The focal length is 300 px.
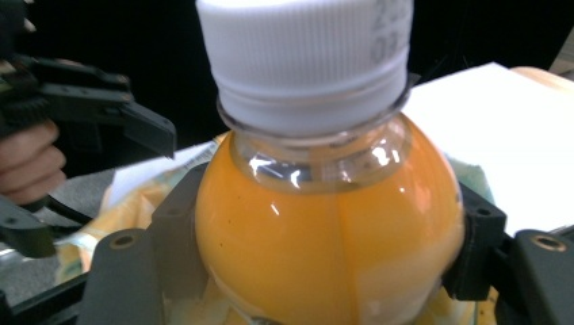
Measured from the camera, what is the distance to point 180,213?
2.90 inches

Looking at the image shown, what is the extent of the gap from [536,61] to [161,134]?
1.305 metres

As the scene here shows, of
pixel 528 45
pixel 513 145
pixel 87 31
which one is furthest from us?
pixel 528 45

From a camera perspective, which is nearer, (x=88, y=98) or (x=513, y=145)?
(x=88, y=98)

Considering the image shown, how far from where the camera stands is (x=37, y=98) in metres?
0.170

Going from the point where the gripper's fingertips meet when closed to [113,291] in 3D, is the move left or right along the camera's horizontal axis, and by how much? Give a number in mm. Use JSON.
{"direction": "left", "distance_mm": 40}

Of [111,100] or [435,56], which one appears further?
[435,56]

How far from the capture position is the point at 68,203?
53.03 inches

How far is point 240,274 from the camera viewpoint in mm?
64

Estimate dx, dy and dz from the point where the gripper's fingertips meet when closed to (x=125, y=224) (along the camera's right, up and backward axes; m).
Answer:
(-0.099, -0.028, -0.051)

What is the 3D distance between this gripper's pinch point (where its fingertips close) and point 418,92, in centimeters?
31.4

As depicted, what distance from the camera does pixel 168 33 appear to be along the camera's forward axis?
941 millimetres

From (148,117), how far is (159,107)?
0.984 m

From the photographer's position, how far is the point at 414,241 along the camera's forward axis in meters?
0.060

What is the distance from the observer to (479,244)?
72mm

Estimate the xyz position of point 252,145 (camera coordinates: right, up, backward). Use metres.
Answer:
(-0.007, 0.003, -0.061)

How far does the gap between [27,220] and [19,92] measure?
0.094m

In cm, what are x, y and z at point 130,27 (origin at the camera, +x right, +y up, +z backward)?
(-48.3, 41.6, -90.5)

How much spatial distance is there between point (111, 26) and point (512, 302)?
110.5 cm

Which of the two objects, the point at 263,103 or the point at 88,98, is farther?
the point at 88,98

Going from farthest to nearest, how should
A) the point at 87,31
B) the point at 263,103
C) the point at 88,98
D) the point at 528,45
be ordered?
the point at 528,45 > the point at 87,31 > the point at 88,98 > the point at 263,103

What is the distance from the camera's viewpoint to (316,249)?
0.186ft

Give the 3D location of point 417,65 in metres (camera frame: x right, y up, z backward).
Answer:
(0.648, 0.476, -1.447)

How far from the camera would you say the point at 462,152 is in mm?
273

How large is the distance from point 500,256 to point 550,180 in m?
0.228

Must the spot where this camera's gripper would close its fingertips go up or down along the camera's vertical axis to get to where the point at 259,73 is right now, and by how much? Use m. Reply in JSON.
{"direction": "up", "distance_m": 0.021}

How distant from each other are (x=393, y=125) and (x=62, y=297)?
8.0 cm
